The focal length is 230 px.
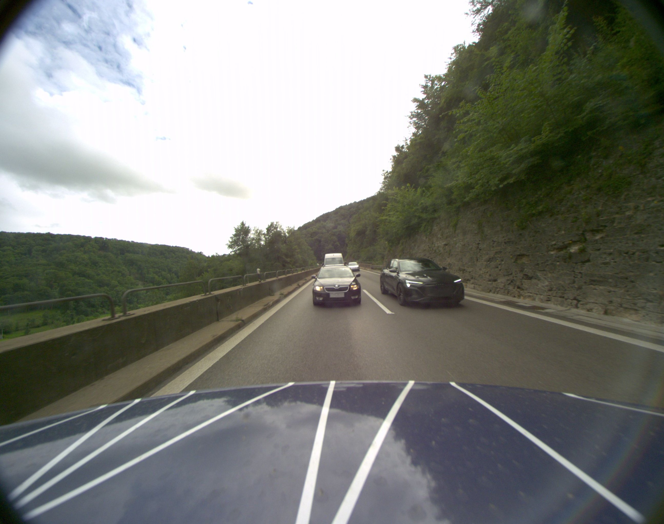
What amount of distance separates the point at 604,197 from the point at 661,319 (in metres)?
3.18

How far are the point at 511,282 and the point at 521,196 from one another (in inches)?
132

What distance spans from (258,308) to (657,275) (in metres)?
10.1

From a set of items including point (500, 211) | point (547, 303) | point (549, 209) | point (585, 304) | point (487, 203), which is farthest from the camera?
point (487, 203)

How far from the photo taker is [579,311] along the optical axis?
19.4ft

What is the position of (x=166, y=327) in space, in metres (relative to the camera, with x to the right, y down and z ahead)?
(-3.09, 1.17, 4.32)

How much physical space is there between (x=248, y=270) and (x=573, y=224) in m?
76.8

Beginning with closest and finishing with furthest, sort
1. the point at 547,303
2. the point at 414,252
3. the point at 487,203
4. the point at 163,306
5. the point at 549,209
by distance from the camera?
the point at 547,303, the point at 549,209, the point at 487,203, the point at 414,252, the point at 163,306

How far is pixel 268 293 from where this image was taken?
10730 millimetres

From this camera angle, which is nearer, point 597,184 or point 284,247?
point 597,184

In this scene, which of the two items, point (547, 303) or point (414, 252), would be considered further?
point (414, 252)

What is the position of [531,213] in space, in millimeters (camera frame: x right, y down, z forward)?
(6748, -1733, 7927)

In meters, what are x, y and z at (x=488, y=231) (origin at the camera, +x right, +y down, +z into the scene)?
(6.88, -1.49, 10.36)

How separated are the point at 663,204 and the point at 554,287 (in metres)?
2.73

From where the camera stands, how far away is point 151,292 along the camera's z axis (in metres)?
70.8

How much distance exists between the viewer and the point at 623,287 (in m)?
5.15

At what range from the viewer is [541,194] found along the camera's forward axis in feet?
26.1

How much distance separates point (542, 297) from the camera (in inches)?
278

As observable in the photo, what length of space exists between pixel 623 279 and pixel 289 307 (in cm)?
910

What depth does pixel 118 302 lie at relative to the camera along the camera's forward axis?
11.7 ft

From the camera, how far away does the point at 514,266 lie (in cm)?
843

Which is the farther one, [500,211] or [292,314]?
[500,211]

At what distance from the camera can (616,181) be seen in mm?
5727
